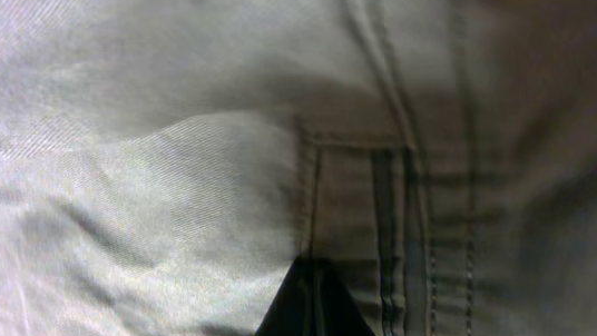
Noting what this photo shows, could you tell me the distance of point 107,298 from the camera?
0.377ft

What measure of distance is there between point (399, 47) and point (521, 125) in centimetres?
3.5

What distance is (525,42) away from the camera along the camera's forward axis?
3.03 inches

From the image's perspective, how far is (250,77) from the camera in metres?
0.092

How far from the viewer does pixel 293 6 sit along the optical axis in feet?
0.276

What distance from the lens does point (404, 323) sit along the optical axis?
9.8 centimetres

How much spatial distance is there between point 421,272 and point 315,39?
0.065 meters

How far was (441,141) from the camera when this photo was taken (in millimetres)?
87

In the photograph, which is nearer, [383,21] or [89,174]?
[383,21]

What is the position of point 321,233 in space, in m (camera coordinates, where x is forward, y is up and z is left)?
(0.097, -0.017, -0.006)

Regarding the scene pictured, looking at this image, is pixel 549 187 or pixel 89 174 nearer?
pixel 549 187

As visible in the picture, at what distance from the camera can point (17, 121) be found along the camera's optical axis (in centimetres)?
10.4

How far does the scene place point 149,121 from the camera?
101 mm

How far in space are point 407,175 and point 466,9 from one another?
0.132ft

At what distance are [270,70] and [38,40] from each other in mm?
64

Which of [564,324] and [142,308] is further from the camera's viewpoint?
[142,308]

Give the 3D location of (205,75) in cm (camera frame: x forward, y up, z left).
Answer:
(9.3, 2.4, 2.4)

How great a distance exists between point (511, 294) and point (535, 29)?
0.214 feet

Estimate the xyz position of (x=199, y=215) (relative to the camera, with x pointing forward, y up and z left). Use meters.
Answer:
(0.103, -0.013, 0.027)

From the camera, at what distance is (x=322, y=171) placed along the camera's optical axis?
0.094 meters

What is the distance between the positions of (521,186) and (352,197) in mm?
42
